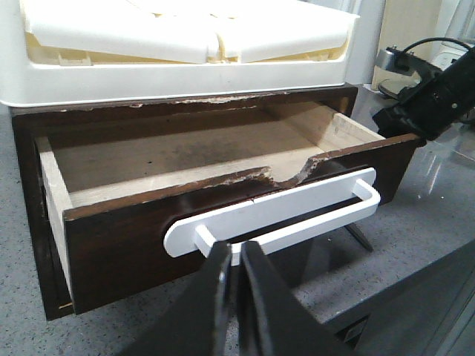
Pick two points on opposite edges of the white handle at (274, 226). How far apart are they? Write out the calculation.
Physical size ≈ 3.8 cm
Endpoints: (266, 196), (281, 248)
Size in pixels = √((281 − 266)² + (248 − 196)²) = 54 px
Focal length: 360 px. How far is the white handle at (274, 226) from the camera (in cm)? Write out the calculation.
Distance = focal length × physical size ÷ size in pixels = 360 × 3.8 ÷ 54 = 25.3 cm
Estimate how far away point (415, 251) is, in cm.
50.3
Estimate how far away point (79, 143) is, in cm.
37.7
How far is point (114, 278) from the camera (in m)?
0.226
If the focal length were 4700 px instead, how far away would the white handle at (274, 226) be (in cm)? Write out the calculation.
Distance = focal length × physical size ÷ size in pixels = 4700 × 3.8 ÷ 54 = 330.7 cm
